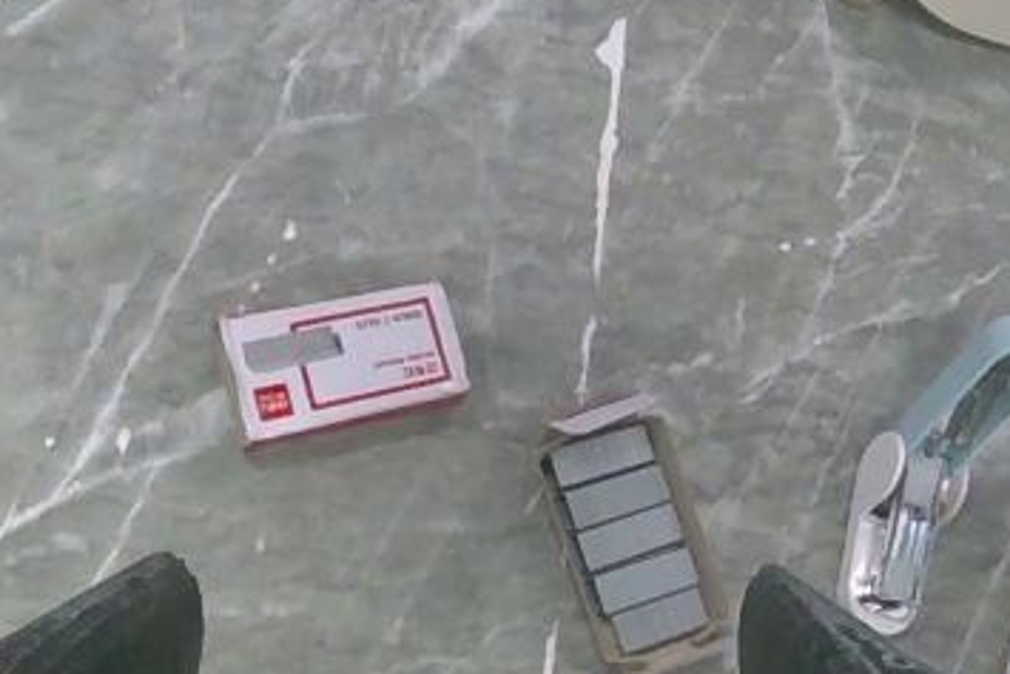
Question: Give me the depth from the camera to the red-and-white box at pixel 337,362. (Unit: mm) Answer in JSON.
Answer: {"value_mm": 362}

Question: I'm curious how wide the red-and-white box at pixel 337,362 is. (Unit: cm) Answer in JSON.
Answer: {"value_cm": 3.6}

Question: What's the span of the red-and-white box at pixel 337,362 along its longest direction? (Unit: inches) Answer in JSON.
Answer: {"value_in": 2.6}

